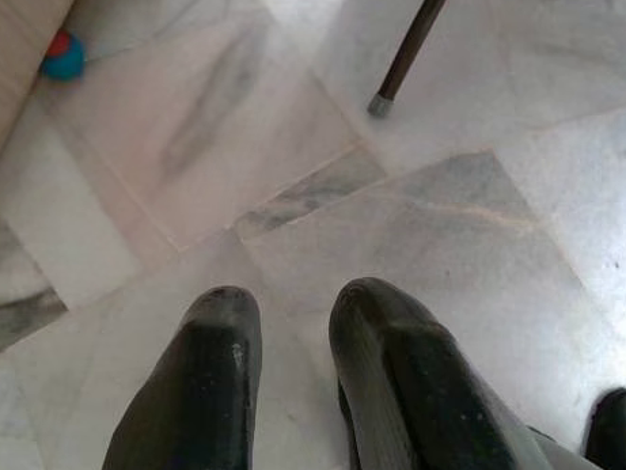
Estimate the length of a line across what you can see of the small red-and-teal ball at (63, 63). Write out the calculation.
Real size ~ 6.2 cm
Edges: (55, 80), (76, 38)
Size in the image = sqrt((76 - 55)**2 + (80 - 38)**2) = 47 px
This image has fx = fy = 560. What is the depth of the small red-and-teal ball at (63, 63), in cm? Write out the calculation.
Depth = focal length * real size / size in the image = 560 * 6.2 / 47 = 73.9 cm
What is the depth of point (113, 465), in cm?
6.3
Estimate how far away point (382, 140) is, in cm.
69.7
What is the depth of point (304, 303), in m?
0.685
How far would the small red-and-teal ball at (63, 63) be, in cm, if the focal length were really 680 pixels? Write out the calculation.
Depth = focal length * real size / size in the image = 680 * 6.2 / 47 = 89.7 cm
